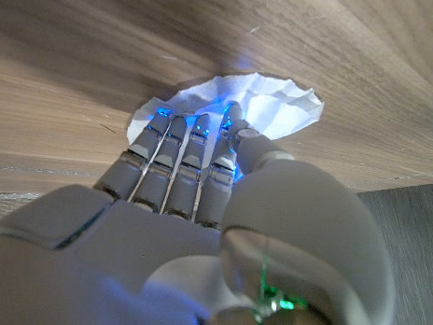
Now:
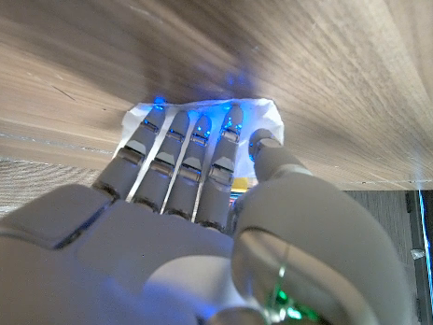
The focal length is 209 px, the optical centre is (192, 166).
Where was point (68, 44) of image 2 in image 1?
[115, 89]
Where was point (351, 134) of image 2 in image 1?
[365, 128]
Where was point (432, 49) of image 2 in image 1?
[413, 44]
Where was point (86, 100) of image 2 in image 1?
[124, 131]
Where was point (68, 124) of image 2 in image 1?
[107, 155]
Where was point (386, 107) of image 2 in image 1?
[392, 99]
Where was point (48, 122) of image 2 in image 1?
[90, 155]
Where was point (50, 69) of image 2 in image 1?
[99, 110]
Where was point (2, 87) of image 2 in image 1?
[60, 130]
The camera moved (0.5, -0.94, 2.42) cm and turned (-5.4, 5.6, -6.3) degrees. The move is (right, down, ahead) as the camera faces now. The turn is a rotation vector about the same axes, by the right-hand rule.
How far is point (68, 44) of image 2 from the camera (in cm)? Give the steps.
Same point in image 1: (115, 89)
Lens distortion: small, but non-square pixels can throw off triangulation
Depth by eye ≈ 11.5 cm
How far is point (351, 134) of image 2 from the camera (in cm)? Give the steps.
Same point in image 1: (365, 128)
Lens distortion: small
Corrected for the turn = (365, 128) rotated by (5.4, -5.6, 6.3) degrees = (339, 128)
Parallax in x = 339 - 351 = -12 px
Pixels from centre = 339 - 192 = 147 px
Depth = (focal length · move right - pixels from centre · move ahead) / parallax = (209 · 0.5 - 147 · 2.42) / (-12) = (104.5 - 355.74) / (-12) = -251.24 / (-12) = 20.9 cm
